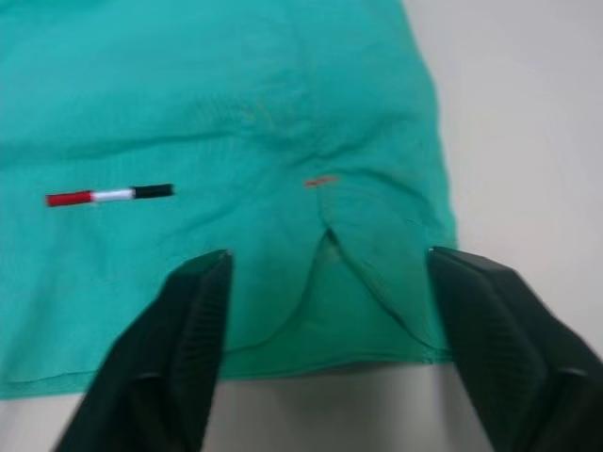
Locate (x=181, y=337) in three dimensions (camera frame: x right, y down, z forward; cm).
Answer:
(-2.9, 2.6, 8.9)

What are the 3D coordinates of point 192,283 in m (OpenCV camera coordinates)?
(-0.031, 0.016, 0.107)

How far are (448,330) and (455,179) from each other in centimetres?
4.7

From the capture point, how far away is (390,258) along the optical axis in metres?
0.095

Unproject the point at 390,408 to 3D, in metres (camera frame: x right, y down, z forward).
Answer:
(0.023, 0.047, 0.096)

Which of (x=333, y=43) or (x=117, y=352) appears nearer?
(x=117, y=352)

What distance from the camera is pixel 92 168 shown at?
11.4 centimetres

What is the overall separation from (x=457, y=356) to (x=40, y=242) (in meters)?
0.123

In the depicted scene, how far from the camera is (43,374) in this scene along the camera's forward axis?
0.344ft

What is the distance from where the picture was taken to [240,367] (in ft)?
0.308

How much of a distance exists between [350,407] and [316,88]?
0.302 feet

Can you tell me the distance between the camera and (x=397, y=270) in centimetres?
9.4

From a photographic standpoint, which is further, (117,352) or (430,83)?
(430,83)

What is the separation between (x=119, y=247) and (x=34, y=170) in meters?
0.046

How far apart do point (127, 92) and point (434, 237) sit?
111mm

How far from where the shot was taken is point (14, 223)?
0.112 m

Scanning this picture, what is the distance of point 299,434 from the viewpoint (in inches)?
3.73

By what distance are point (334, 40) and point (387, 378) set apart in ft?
0.352

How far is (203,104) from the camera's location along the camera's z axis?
0.123 m

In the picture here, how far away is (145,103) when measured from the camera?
0.414 ft
